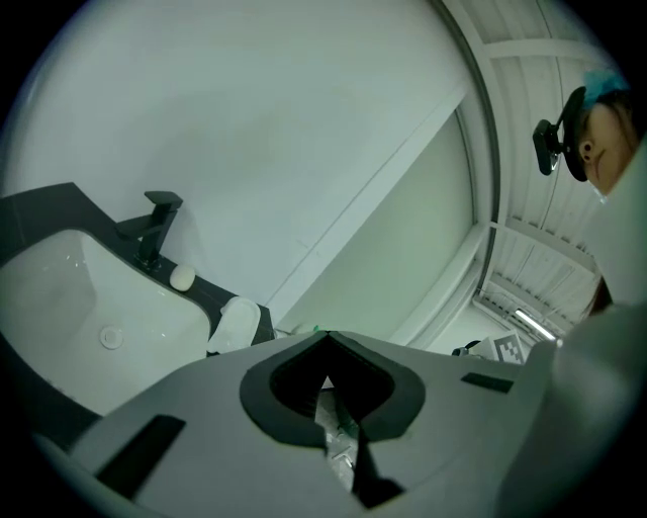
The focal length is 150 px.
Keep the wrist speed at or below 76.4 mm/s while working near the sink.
[request] If I'm looking through this camera, how far away is the surface at (x=243, y=246)?
[reply] 392 millimetres
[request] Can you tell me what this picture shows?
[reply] It is a tilted wide-angle view of a white sink with a tap on a dark counter, a pale wall, and a person at the right wearing a head-mounted device, with grey equipment in the foreground.
[request] Depth to the soap dish near (x=238, y=322), please.
[reply] 316 millimetres
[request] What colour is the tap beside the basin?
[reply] The tap is black.
[request] Can you tell me whether the surface at (x=273, y=177) or the surface at (x=271, y=276) is closer to the camera?
[reply] the surface at (x=273, y=177)
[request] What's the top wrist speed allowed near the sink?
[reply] The wrist speed limit is 76.4 mm/s.
[request] Need depth of the surface at (x=308, y=324) from the camera.
[reply] 912 millimetres
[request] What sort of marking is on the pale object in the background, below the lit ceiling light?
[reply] It has a blocky black-and-white square pattern.
